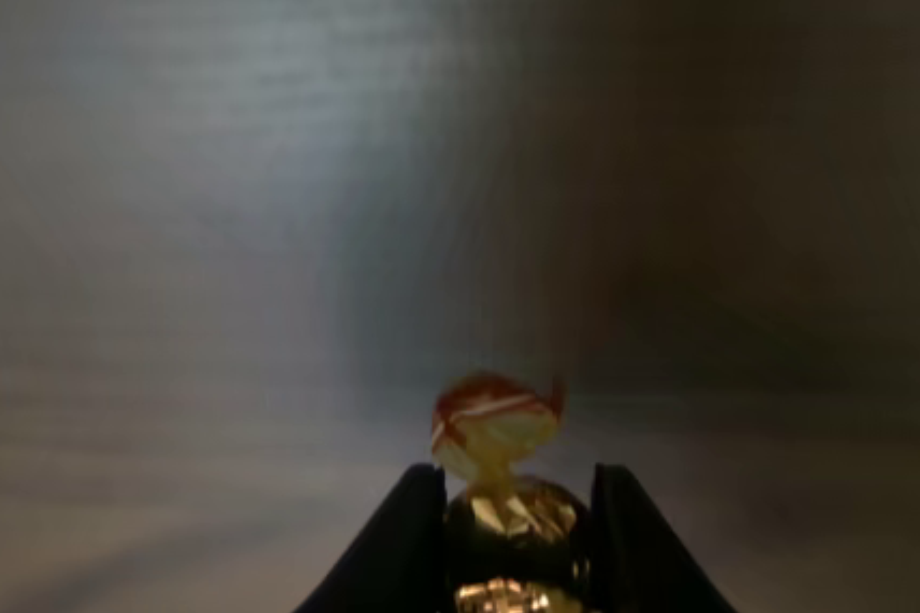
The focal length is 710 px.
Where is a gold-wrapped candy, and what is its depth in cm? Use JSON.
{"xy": [519, 525], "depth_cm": 7.7}
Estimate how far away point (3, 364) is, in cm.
13.9
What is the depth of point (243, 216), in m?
0.131
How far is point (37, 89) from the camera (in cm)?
12.5
